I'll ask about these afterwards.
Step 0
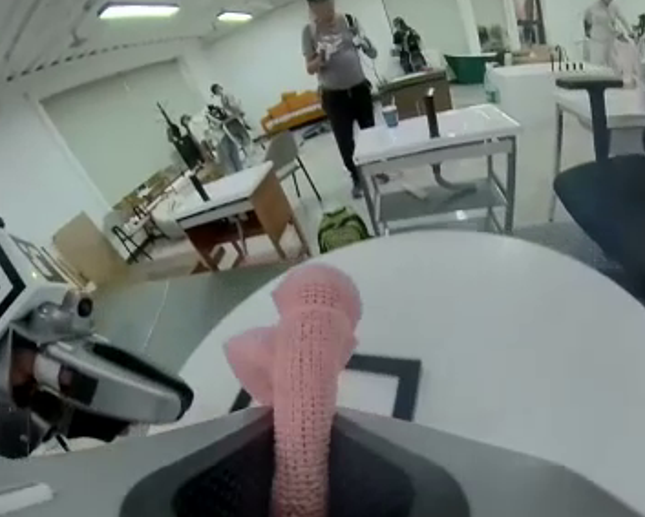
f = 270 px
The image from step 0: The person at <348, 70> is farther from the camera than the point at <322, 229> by thirty-five centimetres.
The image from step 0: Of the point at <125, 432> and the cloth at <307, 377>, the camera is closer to the cloth at <307, 377>.
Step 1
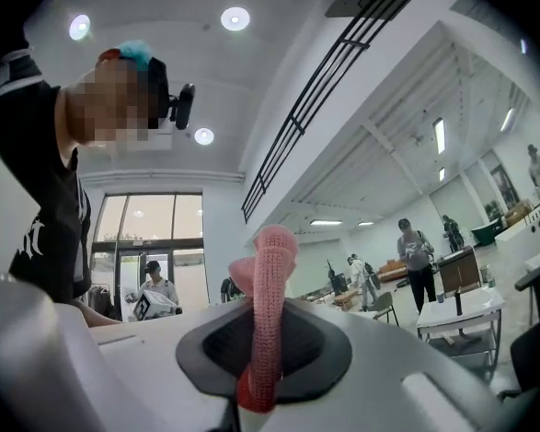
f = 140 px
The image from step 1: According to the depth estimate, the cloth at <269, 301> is eight centimetres from the camera.
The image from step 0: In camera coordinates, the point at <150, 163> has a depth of four hundred five centimetres.
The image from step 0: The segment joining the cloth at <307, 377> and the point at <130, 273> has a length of three hundred fifty-nine centimetres.
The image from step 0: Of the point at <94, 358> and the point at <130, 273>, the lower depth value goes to the point at <94, 358>.
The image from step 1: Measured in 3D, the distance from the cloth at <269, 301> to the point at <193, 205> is four hundred eighty-nine centimetres.
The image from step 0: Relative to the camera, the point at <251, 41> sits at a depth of five hundred nine centimetres.
